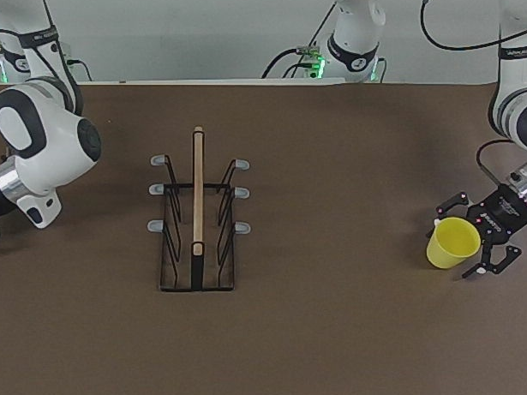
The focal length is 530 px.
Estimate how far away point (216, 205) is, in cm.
104.8
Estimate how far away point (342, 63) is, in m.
1.33
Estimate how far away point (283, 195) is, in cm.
106.9
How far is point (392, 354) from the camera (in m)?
0.88
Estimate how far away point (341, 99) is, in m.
1.22
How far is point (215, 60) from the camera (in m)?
2.01
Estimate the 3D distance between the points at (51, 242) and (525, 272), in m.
0.89
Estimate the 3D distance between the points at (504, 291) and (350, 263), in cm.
27.5
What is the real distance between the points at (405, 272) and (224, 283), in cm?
33.4
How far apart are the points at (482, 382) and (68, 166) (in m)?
0.76
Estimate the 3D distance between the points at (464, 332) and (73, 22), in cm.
152.8
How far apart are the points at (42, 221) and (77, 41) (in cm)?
117.5
